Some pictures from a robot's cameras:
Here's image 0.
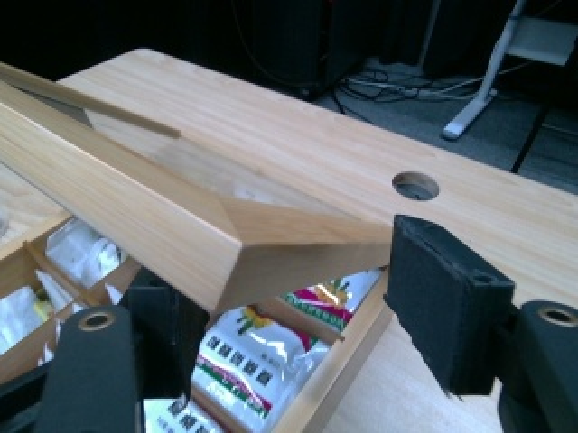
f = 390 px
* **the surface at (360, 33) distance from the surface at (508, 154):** 0.90m
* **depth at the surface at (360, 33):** 1.96m
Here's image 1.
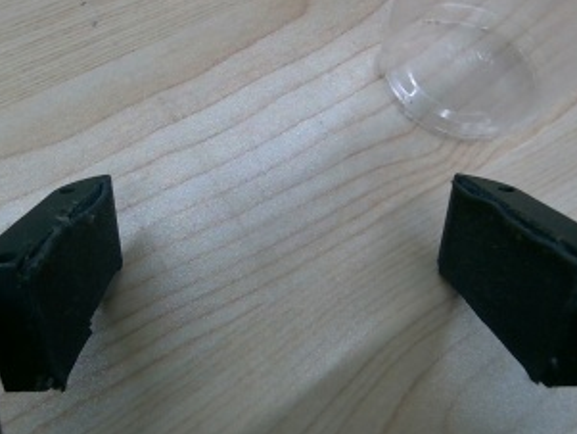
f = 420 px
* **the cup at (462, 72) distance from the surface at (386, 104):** 0.03m
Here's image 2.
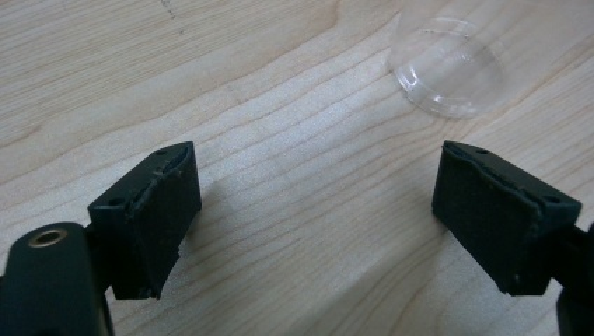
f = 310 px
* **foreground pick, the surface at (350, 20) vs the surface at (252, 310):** The surface at (252, 310)
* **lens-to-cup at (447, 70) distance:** 0.13m
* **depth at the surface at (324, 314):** 0.09m
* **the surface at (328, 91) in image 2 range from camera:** 0.12m
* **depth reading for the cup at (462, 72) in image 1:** 0.13m
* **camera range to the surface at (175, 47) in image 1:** 0.13m
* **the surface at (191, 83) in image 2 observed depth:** 0.12m
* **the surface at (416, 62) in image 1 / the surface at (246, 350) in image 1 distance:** 0.10m
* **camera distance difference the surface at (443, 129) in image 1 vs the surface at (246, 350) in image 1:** 0.03m
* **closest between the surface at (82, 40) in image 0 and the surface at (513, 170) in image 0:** The surface at (82, 40) in image 0
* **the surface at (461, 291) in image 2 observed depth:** 0.09m
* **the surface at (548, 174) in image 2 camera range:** 0.11m
